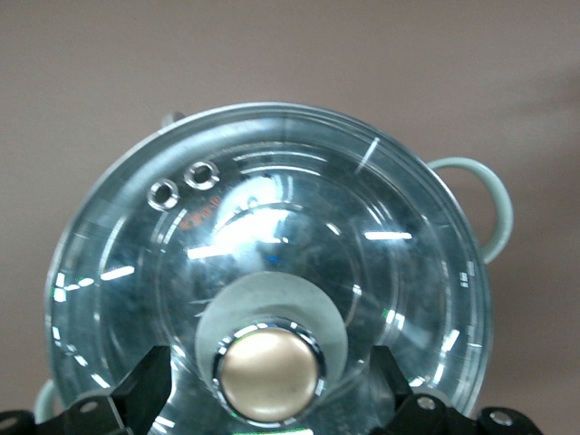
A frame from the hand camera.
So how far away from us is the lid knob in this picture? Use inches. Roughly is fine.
The depth is 5 inches.
